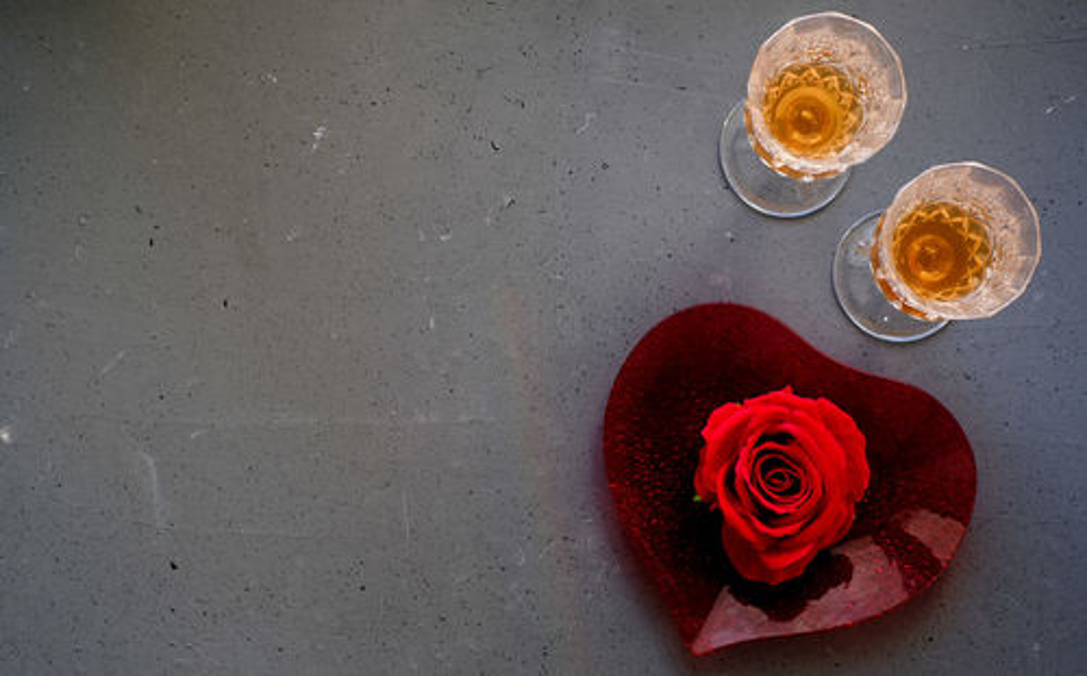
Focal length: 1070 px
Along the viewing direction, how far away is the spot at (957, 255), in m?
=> 0.440
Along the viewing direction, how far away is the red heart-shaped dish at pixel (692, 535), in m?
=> 0.450
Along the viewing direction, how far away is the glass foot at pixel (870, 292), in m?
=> 0.471
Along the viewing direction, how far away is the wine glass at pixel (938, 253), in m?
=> 0.440
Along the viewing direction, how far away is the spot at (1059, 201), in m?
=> 0.473
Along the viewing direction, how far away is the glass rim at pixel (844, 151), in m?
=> 0.440
